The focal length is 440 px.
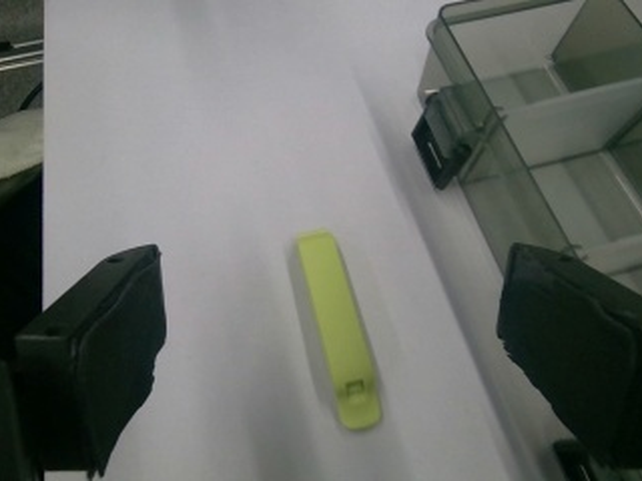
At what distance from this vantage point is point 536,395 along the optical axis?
0.474 feet

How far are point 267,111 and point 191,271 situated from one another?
0.256 ft

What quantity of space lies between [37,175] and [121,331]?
202mm

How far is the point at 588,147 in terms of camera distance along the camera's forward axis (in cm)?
17.5

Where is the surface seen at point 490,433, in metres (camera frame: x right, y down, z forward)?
(0.053, 0.061, 0.140)

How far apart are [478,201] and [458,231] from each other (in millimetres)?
14

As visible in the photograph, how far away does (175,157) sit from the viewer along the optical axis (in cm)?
17.8

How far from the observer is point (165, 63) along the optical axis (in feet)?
0.653

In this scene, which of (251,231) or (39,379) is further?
(251,231)

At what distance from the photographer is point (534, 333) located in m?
0.088

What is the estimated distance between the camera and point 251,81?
0.195 m

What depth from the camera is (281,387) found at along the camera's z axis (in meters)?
0.143

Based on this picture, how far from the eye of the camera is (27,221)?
24.1 cm

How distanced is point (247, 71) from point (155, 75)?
0.140ft

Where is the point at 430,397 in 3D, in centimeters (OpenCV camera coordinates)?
(3.5, 5.1, 14.3)

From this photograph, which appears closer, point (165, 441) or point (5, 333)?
point (165, 441)

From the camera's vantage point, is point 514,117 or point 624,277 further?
point 624,277
